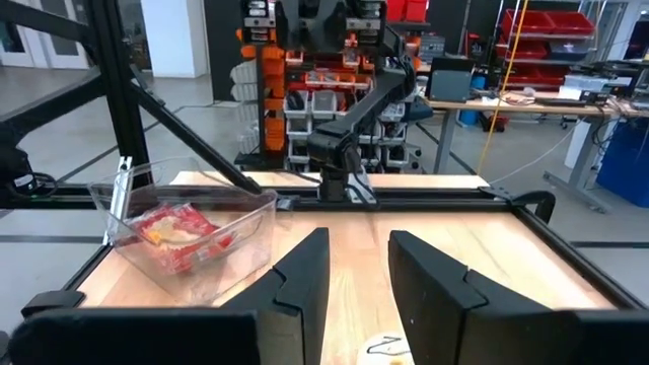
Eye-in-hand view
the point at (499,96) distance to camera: 2.19 m
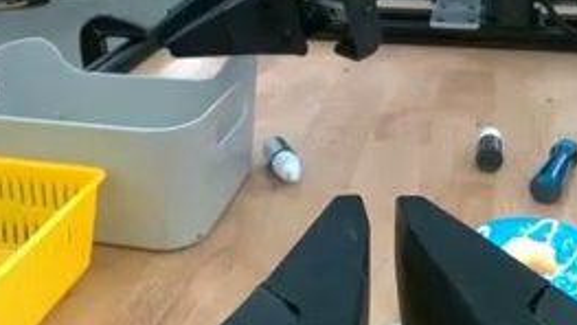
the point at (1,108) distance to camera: 0.51 m
